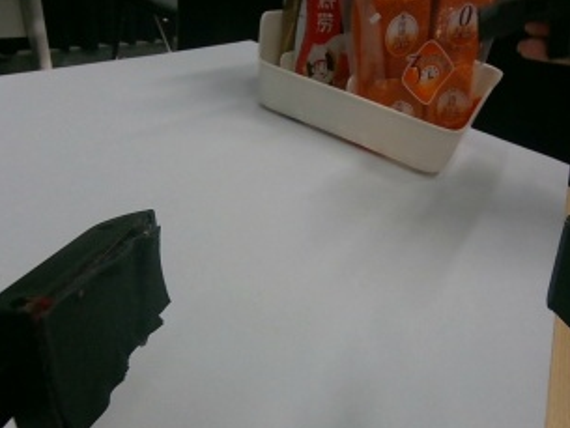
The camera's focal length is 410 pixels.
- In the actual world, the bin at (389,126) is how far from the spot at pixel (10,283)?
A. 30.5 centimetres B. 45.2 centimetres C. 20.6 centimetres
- A
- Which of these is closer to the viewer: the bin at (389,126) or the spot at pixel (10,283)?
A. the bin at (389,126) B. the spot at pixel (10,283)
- B
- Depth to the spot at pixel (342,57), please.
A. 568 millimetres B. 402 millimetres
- B
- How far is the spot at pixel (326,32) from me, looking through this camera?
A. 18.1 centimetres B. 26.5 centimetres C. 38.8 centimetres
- C
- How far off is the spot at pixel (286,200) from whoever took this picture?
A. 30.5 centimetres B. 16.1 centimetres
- A
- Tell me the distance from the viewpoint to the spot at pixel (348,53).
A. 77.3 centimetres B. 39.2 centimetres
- B
